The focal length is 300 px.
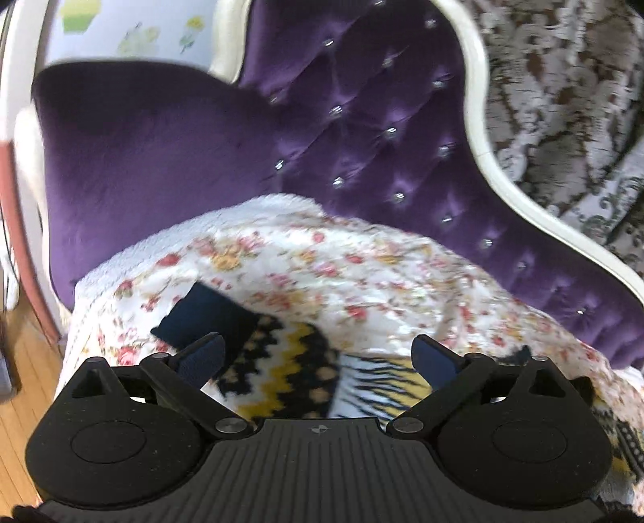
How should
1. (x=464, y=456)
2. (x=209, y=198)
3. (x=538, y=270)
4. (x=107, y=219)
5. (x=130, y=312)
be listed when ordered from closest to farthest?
1. (x=464, y=456)
2. (x=130, y=312)
3. (x=107, y=219)
4. (x=209, y=198)
5. (x=538, y=270)

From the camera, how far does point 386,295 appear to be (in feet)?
1.055

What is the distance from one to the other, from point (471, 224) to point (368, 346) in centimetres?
35.6

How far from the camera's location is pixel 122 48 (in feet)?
0.931

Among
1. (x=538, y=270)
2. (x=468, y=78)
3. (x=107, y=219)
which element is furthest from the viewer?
(x=538, y=270)

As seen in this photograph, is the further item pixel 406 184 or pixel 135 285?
pixel 406 184

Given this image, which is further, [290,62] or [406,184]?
[406,184]

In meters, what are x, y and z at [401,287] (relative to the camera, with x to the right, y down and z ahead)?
(0.099, 0.021, 0.344)

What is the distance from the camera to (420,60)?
0.376 m

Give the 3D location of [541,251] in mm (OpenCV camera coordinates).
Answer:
(421, -32, 449)

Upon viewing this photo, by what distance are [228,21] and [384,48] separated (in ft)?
0.768

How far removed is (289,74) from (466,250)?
1.357 ft

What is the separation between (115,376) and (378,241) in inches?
14.42

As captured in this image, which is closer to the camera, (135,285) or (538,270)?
(135,285)

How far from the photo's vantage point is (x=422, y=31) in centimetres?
35.4

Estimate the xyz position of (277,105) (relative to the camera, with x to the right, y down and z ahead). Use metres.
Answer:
(-0.058, -0.234, 0.382)

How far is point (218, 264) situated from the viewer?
0.870 feet

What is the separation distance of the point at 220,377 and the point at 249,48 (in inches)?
15.83

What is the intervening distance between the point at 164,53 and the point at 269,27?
19.0 centimetres

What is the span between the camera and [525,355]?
0.300 meters

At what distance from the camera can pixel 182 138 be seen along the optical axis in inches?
10.73

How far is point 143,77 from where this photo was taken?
8.60 inches

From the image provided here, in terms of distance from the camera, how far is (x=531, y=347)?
1.119ft
